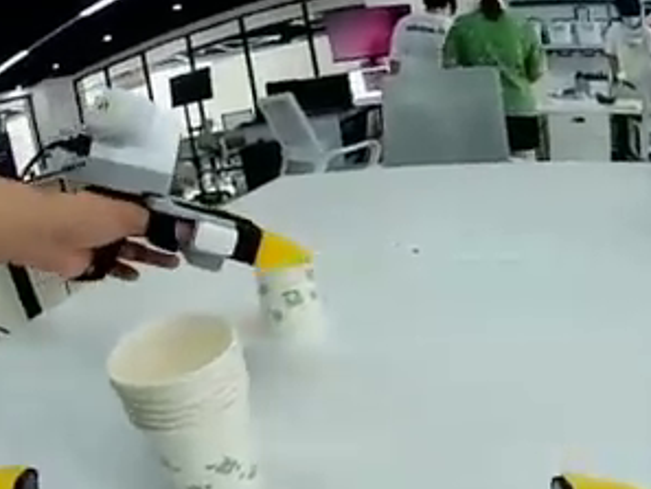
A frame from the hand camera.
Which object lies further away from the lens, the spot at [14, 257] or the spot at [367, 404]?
The spot at [367, 404] lies farther out.
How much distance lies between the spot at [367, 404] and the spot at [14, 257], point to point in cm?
Around 27.6cm.
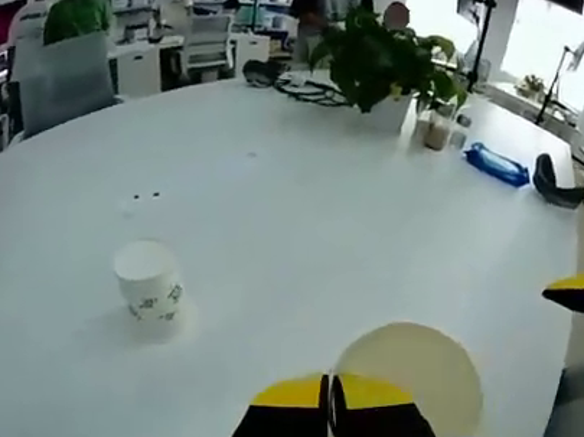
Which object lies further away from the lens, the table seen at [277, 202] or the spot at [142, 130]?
The spot at [142, 130] lies farther out.
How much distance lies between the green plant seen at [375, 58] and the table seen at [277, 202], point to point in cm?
Around 38.5cm.
